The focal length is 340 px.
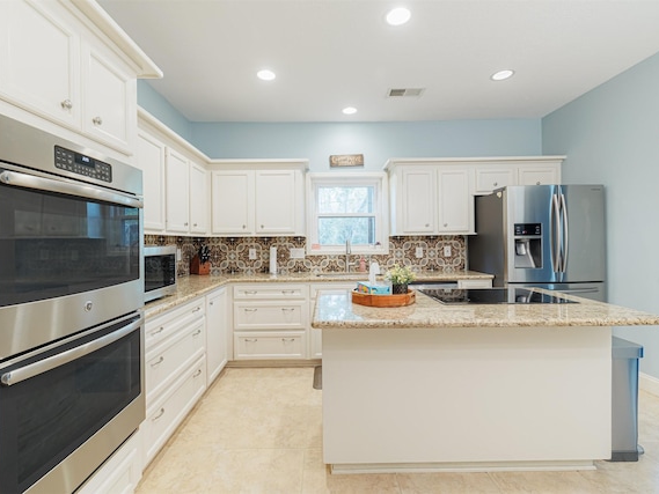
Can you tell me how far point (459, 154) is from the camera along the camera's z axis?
13.6 feet

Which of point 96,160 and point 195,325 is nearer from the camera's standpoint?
point 96,160

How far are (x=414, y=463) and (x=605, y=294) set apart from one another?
2.66 metres

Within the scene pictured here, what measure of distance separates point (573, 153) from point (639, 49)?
3.72 feet

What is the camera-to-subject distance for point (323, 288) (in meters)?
3.49

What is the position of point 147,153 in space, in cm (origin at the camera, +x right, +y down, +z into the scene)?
(-128, -66, 238)

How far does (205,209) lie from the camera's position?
11.9 feet

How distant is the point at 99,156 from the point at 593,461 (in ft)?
9.48

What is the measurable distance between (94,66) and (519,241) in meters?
3.48

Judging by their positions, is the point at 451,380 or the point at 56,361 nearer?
the point at 56,361

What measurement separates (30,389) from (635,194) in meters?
4.14

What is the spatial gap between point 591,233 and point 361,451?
9.69 feet

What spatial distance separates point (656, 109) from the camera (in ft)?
9.14

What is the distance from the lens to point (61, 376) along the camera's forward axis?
116 centimetres

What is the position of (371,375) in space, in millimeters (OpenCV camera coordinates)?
(218, 679, 1814)

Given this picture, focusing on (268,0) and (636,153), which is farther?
(636,153)

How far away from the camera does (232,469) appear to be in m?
1.93

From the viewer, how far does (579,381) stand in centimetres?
183

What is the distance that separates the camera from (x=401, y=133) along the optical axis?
4138 mm

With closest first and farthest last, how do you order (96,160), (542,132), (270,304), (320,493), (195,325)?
1. (96,160)
2. (320,493)
3. (195,325)
4. (270,304)
5. (542,132)

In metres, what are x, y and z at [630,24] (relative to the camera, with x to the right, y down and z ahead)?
(2.04, -1.51, 2.38)

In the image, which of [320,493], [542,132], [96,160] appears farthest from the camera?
[542,132]

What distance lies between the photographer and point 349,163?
409 centimetres
